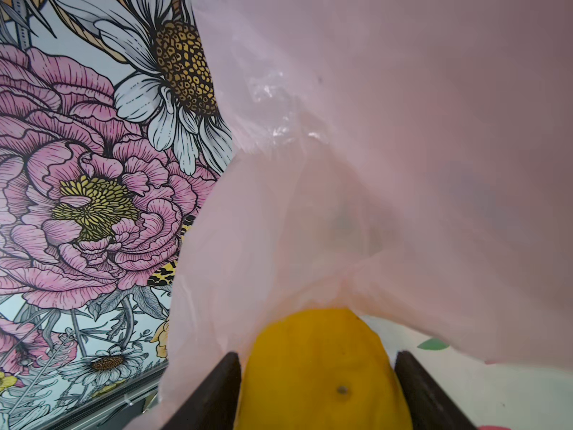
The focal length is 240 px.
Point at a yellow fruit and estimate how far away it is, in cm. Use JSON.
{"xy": [322, 380], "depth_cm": 7.4}
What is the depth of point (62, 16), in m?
0.244
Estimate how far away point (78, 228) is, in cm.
34.3
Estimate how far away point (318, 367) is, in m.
0.075
